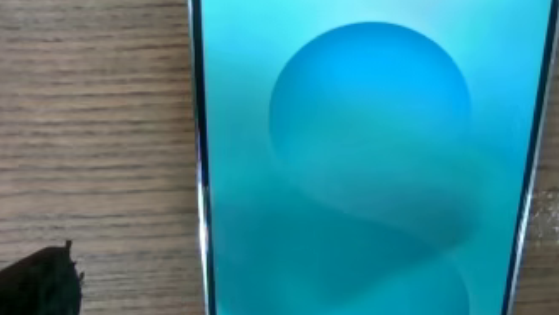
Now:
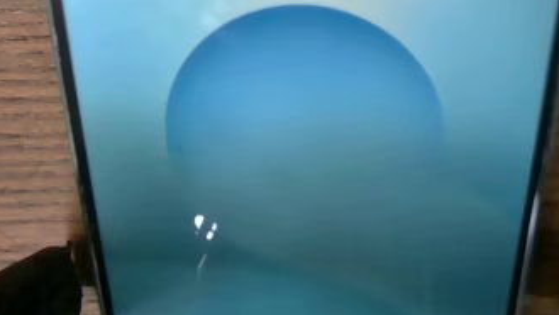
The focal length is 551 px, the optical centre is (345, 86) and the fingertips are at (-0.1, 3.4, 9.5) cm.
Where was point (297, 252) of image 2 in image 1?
[361, 206]
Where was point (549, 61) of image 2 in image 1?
[542, 63]
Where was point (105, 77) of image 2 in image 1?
[228, 74]
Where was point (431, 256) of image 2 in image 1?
[458, 208]
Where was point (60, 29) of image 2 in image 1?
[197, 39]
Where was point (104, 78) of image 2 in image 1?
[227, 75]
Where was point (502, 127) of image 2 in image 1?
[509, 110]
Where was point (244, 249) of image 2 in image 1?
[321, 203]
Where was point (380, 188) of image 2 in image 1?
[423, 157]
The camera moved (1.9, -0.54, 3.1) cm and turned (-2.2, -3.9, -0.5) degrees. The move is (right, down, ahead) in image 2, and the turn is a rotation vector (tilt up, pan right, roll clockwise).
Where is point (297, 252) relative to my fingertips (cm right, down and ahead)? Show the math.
Same point in image 1: (361, 206)
Lens distortion: small
Without the rotation = (361, 206) rotated by (2.2, 3.9, 0.5) degrees = (397, 185)
Parallax in x = 397 - 297 = 100 px
Pixels from centre = 397 - 345 = 52 px
Depth = (focal length * move right - pixels from centre * move ahead) / parallax = (551 * 1.9 - 52 * 3.1) / 100 = (1046.9 - 161.2) / 100 = 885.7 / 100 = 8.9 cm
Right of the camera = (x - centre x) * depth / focal length = (297 - 345) * 8.9 / 551 = -0.8 cm
Down from the camera = (y - centre y) * depth / focal length = (252 - 86) * 8.9 / 551 = 2.7 cm
From the fingertips = (right, down, depth) - fingertips = (-0.8, 2.7, 8.9) - (-0.1, 3.4, 9.5) = (-0.7, -0.7, -0.6) cm
Between the fingers? yes
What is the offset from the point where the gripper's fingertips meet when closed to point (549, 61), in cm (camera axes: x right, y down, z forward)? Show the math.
Same point in image 1: (542, 63)
Lens distortion: small
Without the rotation = (542, 63) rotated by (2.2, 3.9, 0.5) degrees = (586, 43)
Parallax in x = 586 - 549 = 37 px
Pixels from centre = 586 - 345 = 241 px
Depth = (focal length * move right - pixels from centre * move ahead) / parallax = (551 * 1.9 - 241 * 3.1) / 37 = (1046.9 - 747.1) / 37 = 299.8 / 37 = 8.1 cm
Right of the camera = (x - centre x) * depth / focal length = (549 - 345) * 8.1 / 551 = 3.0 cm
Down from the camera = (y - centre y) * depth / focal length = (61 - 86) * 8.1 / 551 = -0.4 cm
From the fingertips = (right, down, depth) - fingertips = (3.0, -0.4, 8.1) - (-0.1, 3.4, 9.5) = (3.1, -3.8, -1.4) cm
Between the fingers? no
